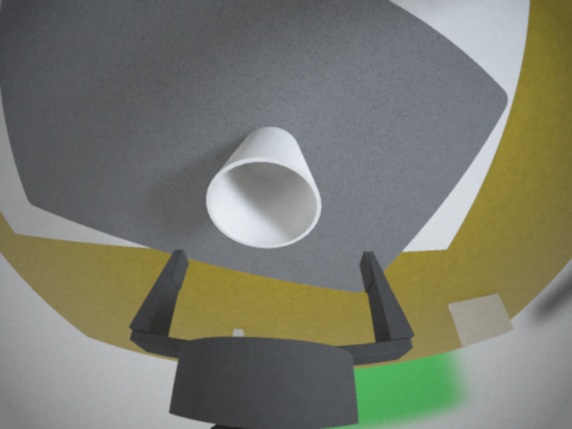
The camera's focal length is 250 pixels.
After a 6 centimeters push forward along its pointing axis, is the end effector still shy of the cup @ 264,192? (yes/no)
yes
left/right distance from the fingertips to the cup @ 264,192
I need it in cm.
left by 1.4
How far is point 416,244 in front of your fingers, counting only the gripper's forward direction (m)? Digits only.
0.136
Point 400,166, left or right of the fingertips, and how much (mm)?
right by 136
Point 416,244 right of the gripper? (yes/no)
yes
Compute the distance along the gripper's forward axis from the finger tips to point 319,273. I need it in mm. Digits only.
134
